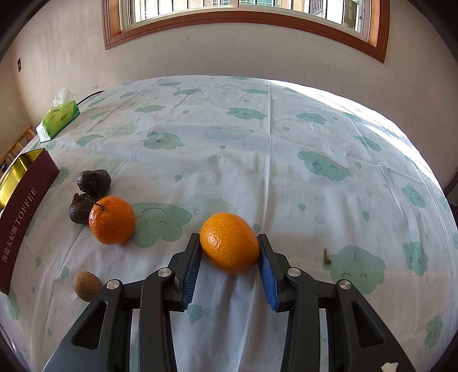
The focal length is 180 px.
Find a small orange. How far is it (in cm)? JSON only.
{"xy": [229, 243], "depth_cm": 9.5}
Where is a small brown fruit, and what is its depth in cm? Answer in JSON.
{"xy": [88, 283], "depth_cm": 8.1}
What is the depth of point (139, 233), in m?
0.13
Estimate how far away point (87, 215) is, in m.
0.12
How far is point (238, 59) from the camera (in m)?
0.64
